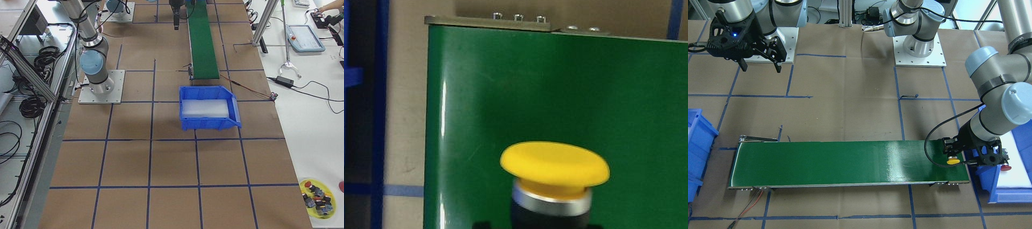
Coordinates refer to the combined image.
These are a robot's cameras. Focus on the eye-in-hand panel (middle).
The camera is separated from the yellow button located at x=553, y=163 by 136 millimeters.
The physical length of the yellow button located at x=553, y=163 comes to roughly 42 millimeters.
